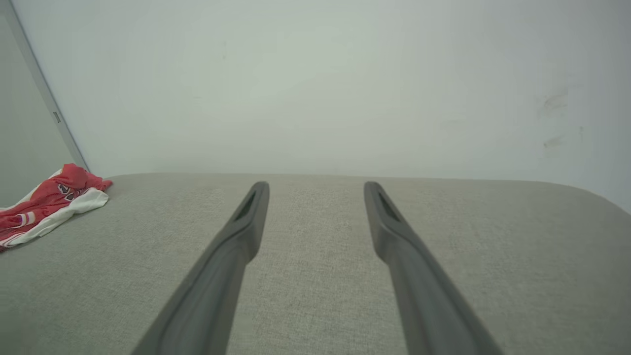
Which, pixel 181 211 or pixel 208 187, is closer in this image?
pixel 181 211

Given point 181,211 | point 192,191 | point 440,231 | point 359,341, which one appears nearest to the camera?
point 359,341

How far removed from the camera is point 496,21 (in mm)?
452

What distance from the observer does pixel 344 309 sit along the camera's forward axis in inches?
8.66

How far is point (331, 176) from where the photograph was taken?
1.593 ft

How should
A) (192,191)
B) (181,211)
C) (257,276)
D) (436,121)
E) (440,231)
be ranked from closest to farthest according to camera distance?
(257,276)
(440,231)
(181,211)
(192,191)
(436,121)

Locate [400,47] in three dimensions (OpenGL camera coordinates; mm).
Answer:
(182, 270, -509)

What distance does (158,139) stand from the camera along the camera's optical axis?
2.517 ft

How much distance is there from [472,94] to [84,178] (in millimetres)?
808

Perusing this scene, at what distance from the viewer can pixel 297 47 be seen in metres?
0.555

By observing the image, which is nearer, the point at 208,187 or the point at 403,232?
the point at 403,232

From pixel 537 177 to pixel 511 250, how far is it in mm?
423

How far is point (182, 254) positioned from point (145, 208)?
177 mm

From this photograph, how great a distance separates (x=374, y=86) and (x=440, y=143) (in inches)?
8.20

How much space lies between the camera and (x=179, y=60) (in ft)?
2.086

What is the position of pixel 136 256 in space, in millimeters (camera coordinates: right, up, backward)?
(-233, -107, -305)

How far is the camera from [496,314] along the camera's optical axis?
0.205m

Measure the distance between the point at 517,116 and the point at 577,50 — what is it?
15.3 cm

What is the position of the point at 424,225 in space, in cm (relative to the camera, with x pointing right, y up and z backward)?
(14.3, -6.7, -31.4)

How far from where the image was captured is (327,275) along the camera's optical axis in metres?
0.253

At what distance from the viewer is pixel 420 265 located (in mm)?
67

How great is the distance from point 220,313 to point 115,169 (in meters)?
1.100

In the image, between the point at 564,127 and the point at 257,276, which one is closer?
the point at 257,276
